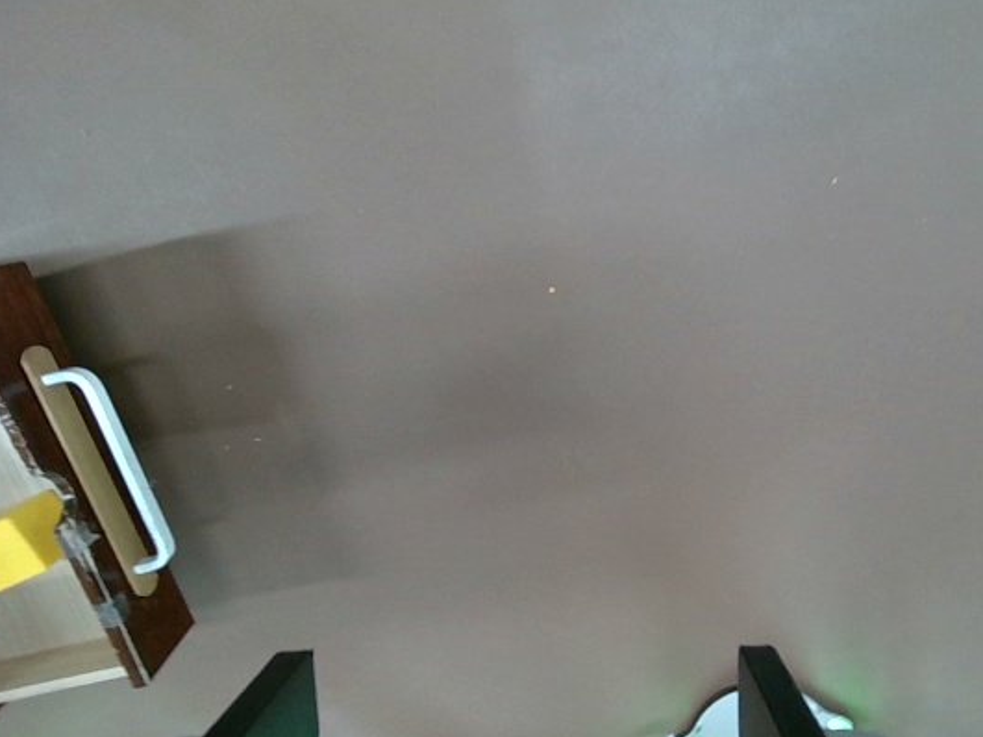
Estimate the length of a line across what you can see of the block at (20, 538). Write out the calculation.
Real size: about 5.1 cm
Edges: (7, 511), (38, 572)
Size in the image = sqrt((38 - 7)^2 + (572 - 511)^2) = 68 px
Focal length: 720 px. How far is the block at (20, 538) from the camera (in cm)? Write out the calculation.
Depth = focal length * real size / size in the image = 720 * 5.1 / 68 = 54.0 cm
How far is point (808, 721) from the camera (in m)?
0.118
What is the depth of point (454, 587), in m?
0.727
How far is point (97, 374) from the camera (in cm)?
66.3
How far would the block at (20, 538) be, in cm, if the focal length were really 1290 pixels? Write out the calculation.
Depth = focal length * real size / size in the image = 1290 * 5.1 / 68 = 96.7 cm
